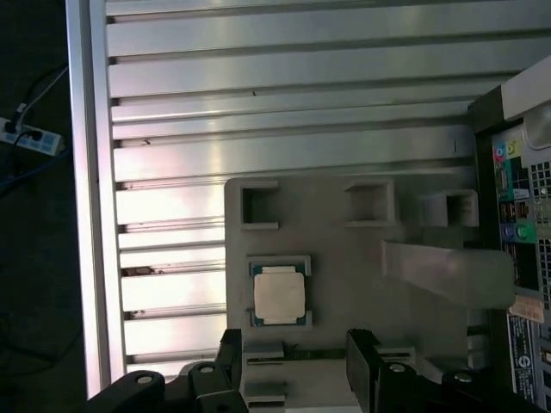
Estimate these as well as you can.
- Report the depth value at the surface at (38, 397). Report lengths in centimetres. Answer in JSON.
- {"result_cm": 110.6}
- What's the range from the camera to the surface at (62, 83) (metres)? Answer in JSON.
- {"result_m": 1.141}
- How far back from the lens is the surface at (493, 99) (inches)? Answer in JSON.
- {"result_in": 10.8}
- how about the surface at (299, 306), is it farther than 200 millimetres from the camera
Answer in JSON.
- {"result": true}
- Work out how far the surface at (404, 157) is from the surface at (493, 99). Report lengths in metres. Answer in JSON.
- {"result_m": 0.083}
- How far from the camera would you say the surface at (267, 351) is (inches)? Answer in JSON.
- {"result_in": 11.2}
